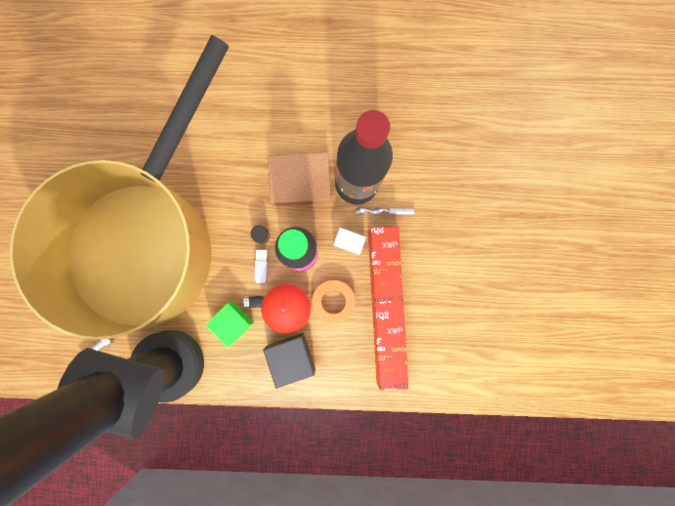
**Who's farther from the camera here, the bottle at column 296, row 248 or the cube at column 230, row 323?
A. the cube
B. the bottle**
A. the cube

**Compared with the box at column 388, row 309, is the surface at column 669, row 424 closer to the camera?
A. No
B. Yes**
A. No

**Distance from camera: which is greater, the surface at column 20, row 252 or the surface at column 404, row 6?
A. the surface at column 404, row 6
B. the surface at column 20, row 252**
A. the surface at column 404, row 6

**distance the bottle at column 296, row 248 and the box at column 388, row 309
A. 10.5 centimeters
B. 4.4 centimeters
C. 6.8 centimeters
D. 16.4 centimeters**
D. 16.4 centimeters

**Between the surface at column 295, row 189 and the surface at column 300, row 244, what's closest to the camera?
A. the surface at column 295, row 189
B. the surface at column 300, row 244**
B. the surface at column 300, row 244

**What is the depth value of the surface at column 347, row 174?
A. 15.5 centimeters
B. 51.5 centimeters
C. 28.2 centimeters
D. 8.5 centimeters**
B. 51.5 centimeters

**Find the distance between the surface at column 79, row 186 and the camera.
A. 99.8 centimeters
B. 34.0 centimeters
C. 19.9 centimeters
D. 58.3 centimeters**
D. 58.3 centimeters

